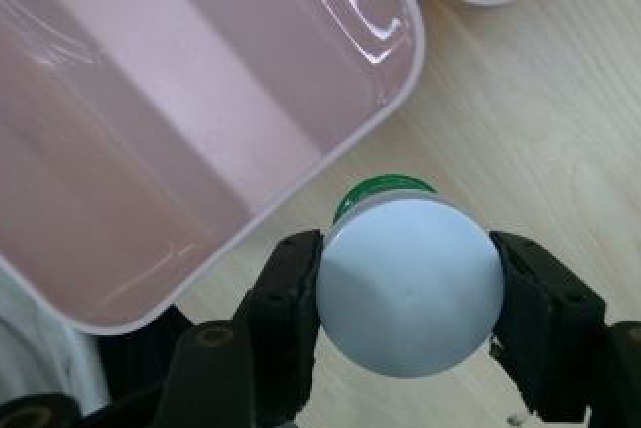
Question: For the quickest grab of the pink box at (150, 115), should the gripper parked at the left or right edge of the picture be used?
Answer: Left.

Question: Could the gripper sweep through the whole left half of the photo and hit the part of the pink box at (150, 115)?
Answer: Yes.

